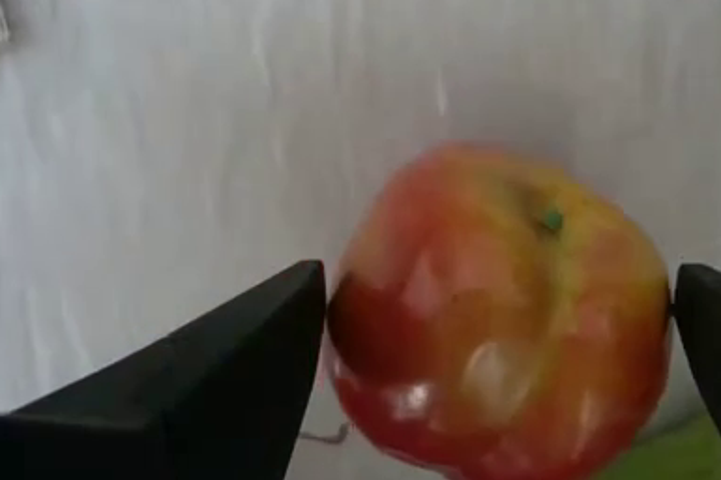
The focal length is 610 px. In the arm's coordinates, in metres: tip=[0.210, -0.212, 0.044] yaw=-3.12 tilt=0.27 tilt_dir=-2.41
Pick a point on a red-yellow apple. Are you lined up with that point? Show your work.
Red-yellow apple: pixel (405, 329)
Spot straight below the gripper: (505, 287)
Error right in the picture: about -0.019 m
Error up in the picture: about -0.001 m
Picture right, in the arm's axes = (cos(yaw), sin(yaw)) = (cos(-3.12), sin(-3.12)) = (-1.000, -0.022)
Picture up, in the arm's axes = (-sin(yaw), cos(yaw)) = (0.022, -1.000)
Move = error right * picture right + error up * picture up = -0.019 * (-1.000, -0.022) + (-0.001) * (0.022, -1.000) = (0.019, 0.001) m
Goal = tip + move = (0.210, -0.212) + (0.019, 0.001) = (0.229, -0.211) m
Distance to move = sqrt(0.019^2 + 0.001^2) = 0.019 m
Lined up (within 0.02 m)? 0.019 < 0.02, so yes
